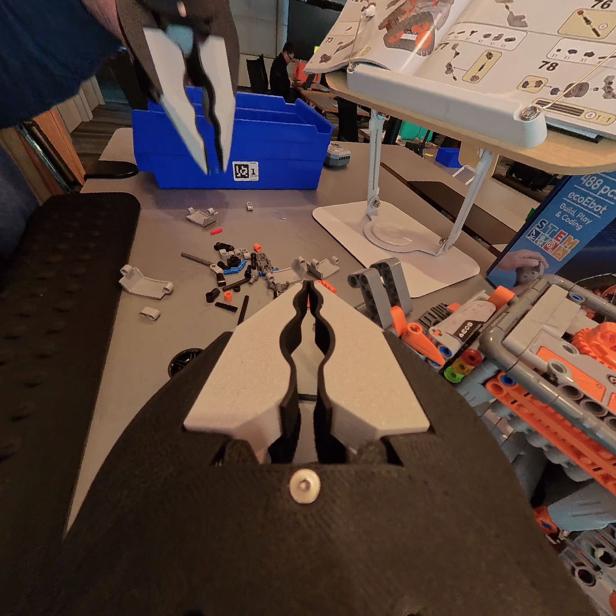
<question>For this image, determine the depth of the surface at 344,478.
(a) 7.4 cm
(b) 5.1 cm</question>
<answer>(b) 5.1 cm</answer>
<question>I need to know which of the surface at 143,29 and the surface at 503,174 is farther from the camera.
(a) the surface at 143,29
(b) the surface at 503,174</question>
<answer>(b) the surface at 503,174</answer>
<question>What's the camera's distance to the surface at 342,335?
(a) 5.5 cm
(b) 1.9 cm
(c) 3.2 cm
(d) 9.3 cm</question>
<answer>(d) 9.3 cm</answer>
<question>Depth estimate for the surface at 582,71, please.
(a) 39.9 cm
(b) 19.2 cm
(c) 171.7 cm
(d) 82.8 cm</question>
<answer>(b) 19.2 cm</answer>
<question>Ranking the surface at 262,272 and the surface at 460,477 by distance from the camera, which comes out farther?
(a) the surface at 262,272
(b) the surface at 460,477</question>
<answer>(a) the surface at 262,272</answer>
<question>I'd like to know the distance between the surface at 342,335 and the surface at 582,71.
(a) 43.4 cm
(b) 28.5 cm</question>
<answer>(b) 28.5 cm</answer>
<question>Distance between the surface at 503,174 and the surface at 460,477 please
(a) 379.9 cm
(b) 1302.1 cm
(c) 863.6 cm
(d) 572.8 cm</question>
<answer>(a) 379.9 cm</answer>
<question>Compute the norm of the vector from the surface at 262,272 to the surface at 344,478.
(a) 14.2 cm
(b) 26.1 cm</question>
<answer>(b) 26.1 cm</answer>
